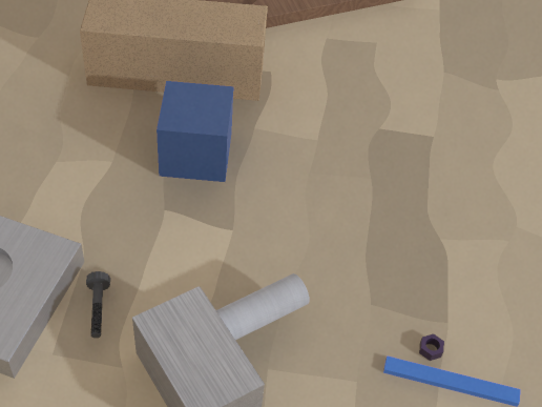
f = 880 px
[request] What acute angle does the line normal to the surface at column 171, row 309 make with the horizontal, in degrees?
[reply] 90
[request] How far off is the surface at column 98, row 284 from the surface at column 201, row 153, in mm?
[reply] 110
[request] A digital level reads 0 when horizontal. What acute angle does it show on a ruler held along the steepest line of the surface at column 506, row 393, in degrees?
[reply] 1
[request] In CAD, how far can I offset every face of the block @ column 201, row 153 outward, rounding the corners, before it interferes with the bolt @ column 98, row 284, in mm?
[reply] 90
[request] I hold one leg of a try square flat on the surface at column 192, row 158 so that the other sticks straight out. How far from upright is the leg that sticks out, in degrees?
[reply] 90
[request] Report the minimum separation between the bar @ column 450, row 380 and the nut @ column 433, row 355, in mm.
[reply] 6
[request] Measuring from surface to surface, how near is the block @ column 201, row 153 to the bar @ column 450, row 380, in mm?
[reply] 161
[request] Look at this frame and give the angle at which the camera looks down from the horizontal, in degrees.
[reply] 51
